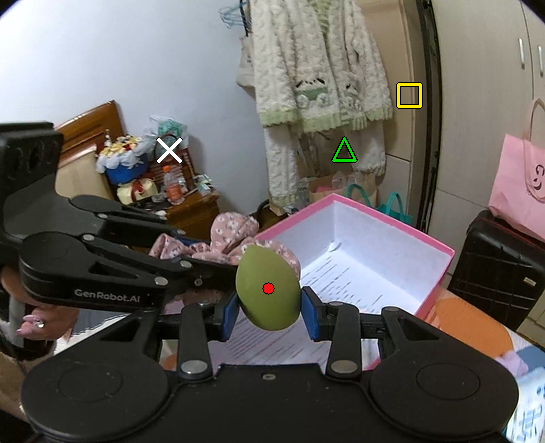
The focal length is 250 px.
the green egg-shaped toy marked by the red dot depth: 129 millimetres
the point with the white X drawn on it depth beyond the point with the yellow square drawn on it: 304 millimetres
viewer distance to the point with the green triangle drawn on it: 1242 millimetres
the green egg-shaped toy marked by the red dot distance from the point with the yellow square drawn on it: 1093 millimetres
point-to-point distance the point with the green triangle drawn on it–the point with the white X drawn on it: 893 millimetres
